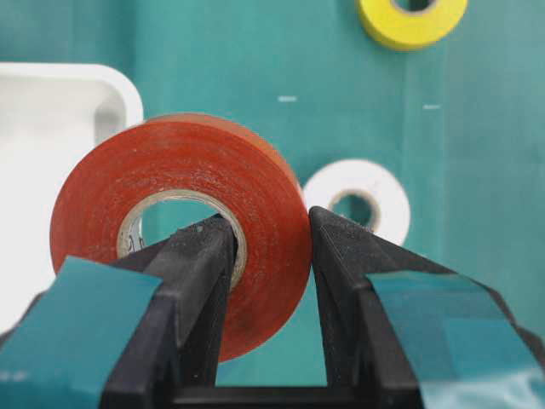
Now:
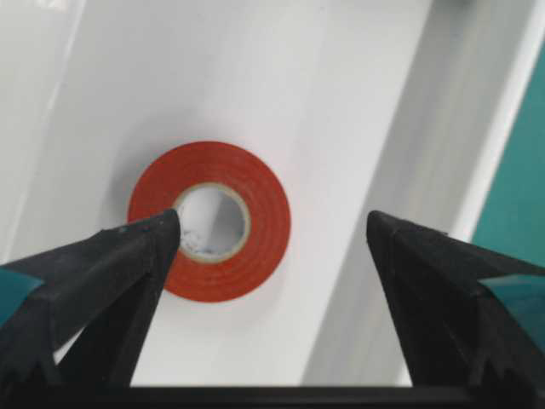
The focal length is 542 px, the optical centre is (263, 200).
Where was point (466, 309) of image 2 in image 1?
on the gripper
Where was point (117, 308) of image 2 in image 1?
on the gripper
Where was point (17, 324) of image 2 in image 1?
on the gripper
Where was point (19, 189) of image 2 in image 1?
out of view
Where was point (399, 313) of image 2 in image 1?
on the gripper
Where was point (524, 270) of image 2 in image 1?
on the gripper
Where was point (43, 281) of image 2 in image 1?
on the gripper
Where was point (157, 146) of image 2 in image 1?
out of view
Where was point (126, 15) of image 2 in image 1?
out of view
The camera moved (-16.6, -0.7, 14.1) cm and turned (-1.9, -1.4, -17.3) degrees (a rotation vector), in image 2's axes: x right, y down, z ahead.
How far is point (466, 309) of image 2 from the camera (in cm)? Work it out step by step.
Match in image 1: it moves with the camera, so can't triangulate
Estimated depth ≈ 9.9 cm
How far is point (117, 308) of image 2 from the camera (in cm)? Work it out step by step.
Match in image 1: it moves with the camera, so can't triangulate
Estimated depth ≈ 13.7 cm
